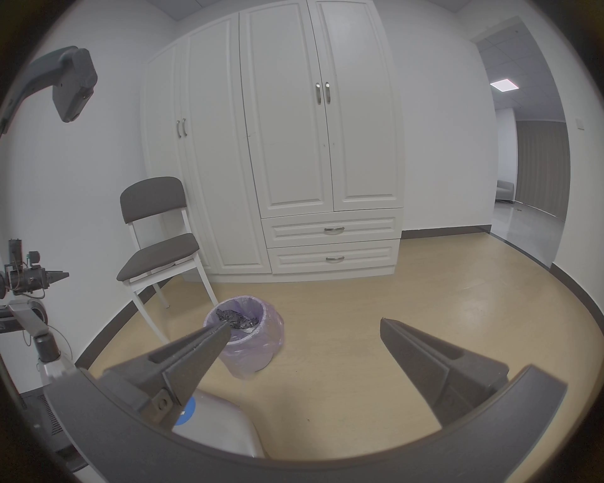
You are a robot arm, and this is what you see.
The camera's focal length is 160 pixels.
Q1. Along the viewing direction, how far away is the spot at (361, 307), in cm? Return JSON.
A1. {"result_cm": 78}

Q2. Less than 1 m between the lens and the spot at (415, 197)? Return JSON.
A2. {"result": false}

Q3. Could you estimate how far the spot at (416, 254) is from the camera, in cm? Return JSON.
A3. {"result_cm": 117}

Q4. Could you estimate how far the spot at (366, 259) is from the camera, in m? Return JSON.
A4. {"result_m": 0.94}

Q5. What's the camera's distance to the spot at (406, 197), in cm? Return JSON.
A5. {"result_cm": 127}

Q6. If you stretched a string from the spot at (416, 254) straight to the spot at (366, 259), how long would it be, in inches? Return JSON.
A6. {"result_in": 23}

